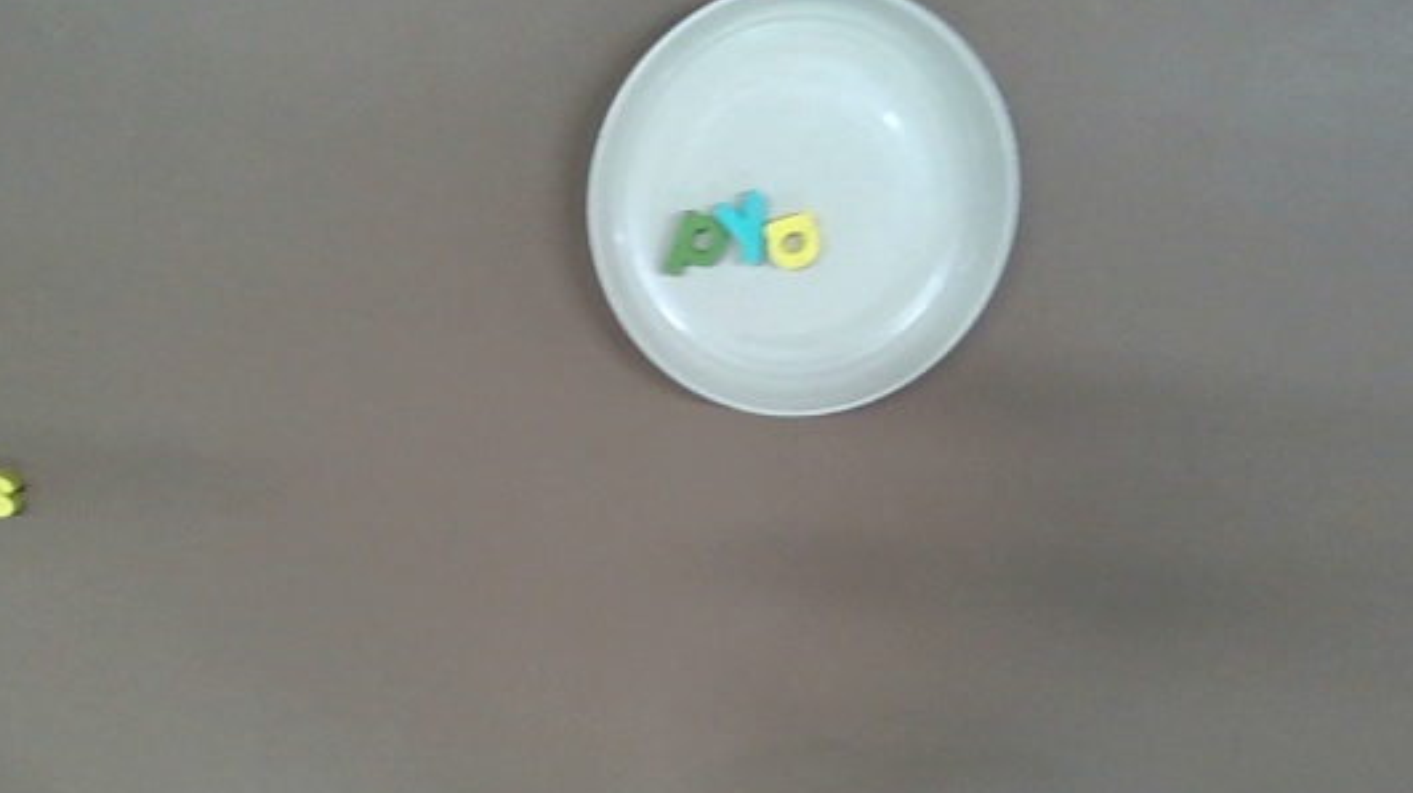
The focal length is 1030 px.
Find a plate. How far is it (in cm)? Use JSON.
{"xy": [804, 174], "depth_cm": 48.9}
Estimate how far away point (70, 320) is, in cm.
52.2
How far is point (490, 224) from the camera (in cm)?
50.4
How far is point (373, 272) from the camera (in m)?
0.512
